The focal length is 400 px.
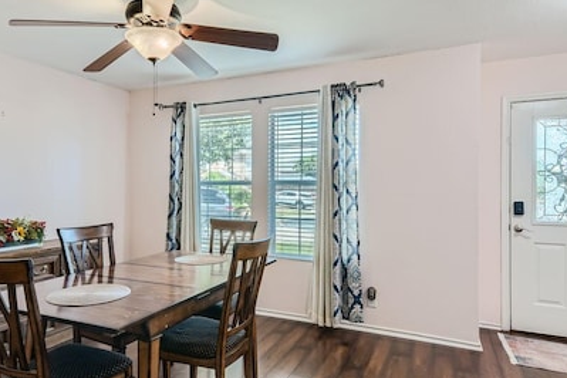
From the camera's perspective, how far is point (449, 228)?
3464 mm

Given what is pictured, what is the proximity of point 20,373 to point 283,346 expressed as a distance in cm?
219

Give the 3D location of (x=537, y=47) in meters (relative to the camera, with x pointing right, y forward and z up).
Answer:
(2.07, 3.51, 1.16)

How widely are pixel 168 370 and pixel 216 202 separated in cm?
204

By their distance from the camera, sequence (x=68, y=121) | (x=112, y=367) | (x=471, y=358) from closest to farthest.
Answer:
(x=112, y=367), (x=471, y=358), (x=68, y=121)

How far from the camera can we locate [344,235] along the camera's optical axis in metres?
3.69

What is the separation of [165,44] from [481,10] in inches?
81.0

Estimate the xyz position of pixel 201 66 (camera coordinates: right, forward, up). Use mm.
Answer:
(-546, 2543, 798)

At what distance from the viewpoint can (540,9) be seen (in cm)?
276

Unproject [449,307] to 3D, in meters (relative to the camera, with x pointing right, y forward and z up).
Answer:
(1.36, 3.46, -0.99)

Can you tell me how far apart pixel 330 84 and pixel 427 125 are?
939 mm

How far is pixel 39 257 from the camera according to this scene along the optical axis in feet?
9.53

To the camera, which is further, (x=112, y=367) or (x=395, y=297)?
(x=395, y=297)

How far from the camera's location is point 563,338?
3648 mm

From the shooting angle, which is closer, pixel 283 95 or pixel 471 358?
pixel 471 358

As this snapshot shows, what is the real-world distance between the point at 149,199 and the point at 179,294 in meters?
2.91

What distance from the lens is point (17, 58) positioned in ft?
10.9

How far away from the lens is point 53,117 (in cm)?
368

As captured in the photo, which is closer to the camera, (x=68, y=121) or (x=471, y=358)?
(x=471, y=358)

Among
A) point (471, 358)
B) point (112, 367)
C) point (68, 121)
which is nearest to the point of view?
point (112, 367)

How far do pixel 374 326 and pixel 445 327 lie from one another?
0.58 m

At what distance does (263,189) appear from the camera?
4096mm

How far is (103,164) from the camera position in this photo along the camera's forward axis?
4312 mm
